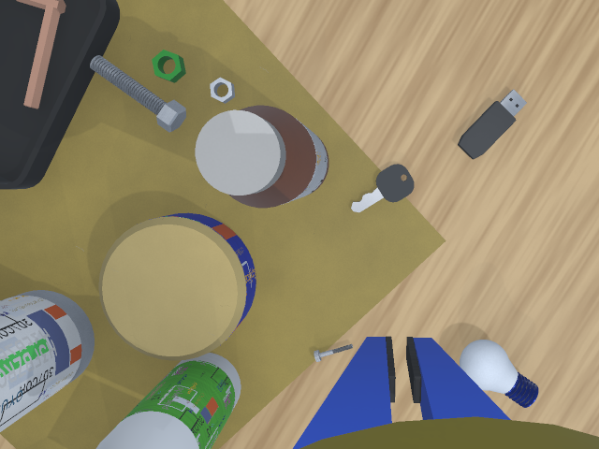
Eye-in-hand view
1. Must the end effector translate rightward to align with the USB stick at pixel column 490, row 125? (Y/N)
Y.
2. Must the end effector translate rightward to align with the can at pixel column 177, row 285? (Y/N)
N.
3. Must the end effector translate rightward to align with the bottle at pixel column 182, row 408? (Y/N)
N.
